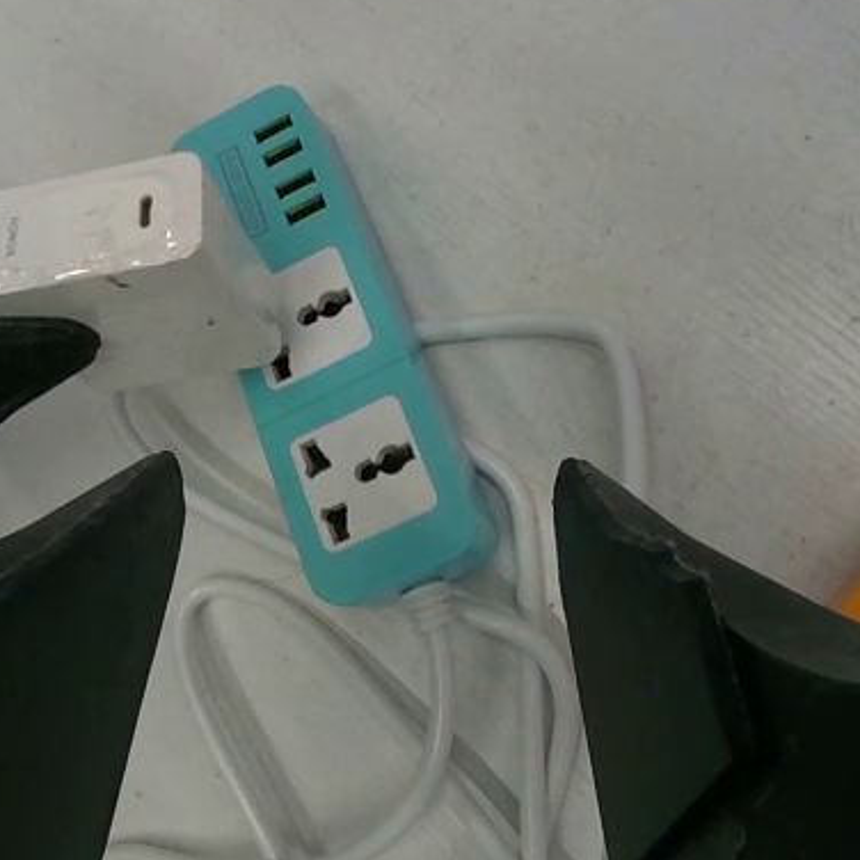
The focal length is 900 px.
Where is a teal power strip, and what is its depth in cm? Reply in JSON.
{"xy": [373, 476], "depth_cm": 24.6}
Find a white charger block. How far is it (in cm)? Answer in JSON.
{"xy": [136, 252], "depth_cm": 19.1}
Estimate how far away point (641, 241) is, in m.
0.259
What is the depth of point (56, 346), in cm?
20.5
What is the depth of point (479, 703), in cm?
27.0
